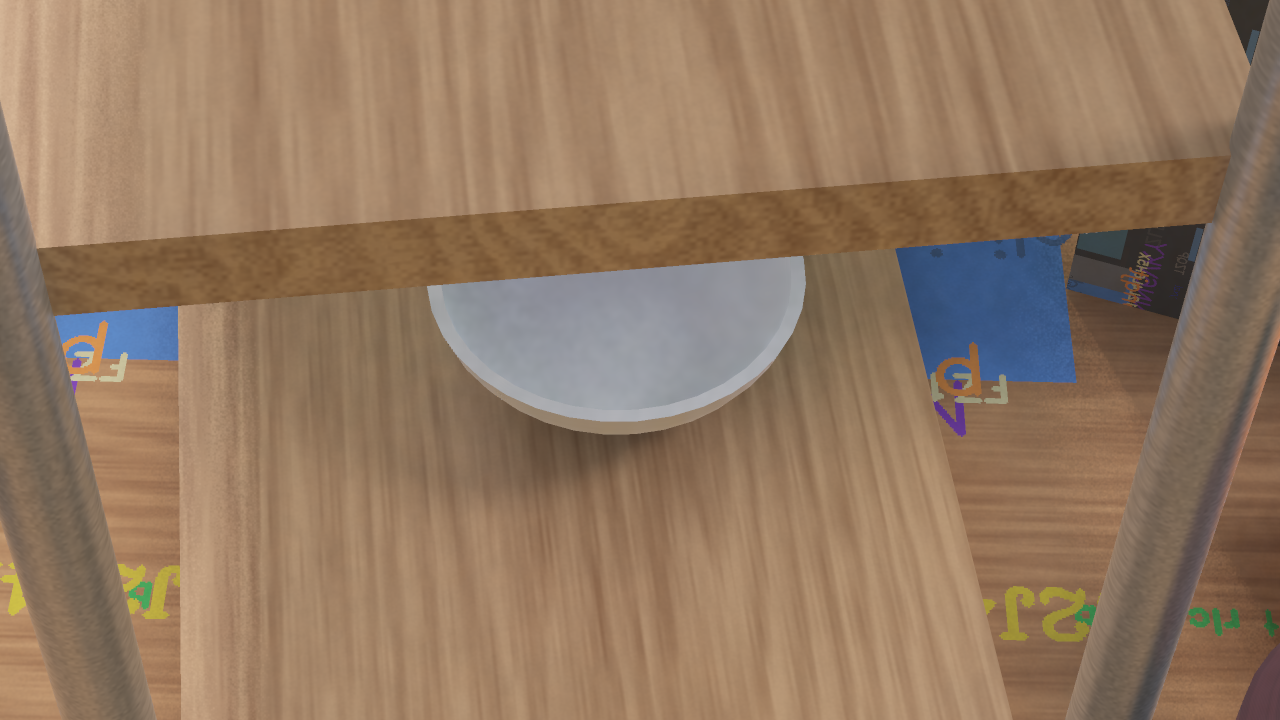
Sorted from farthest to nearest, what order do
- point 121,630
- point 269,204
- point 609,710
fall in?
point 609,710 → point 121,630 → point 269,204

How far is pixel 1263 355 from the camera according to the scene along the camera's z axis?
0.34m

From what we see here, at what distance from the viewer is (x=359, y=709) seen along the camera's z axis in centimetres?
48.9

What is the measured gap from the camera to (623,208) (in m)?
0.31

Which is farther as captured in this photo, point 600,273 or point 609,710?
point 600,273

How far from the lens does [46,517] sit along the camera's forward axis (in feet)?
1.08

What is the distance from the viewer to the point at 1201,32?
32.8 centimetres

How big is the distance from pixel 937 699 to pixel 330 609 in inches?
4.82

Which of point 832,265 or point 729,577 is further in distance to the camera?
point 832,265

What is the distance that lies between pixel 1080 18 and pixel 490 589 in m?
0.22

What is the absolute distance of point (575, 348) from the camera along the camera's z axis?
0.54m

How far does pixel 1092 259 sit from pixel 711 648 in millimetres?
137

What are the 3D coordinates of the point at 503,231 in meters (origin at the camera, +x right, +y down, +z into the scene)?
(-0.017, -0.016, 0.308)

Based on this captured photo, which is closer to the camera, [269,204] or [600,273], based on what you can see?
[269,204]

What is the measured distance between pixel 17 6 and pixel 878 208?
11.5 cm

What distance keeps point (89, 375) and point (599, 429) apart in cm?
12.4

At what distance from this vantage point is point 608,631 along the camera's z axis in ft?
1.65

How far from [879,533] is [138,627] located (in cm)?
15.4

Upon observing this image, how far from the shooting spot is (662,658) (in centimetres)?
49.8

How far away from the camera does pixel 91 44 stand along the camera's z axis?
1.060 feet

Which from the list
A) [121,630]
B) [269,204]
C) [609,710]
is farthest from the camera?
[609,710]

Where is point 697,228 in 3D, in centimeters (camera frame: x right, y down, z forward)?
(0.7, -1.6, 31.2)

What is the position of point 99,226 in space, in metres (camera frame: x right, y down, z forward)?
(-0.065, -0.016, 0.303)
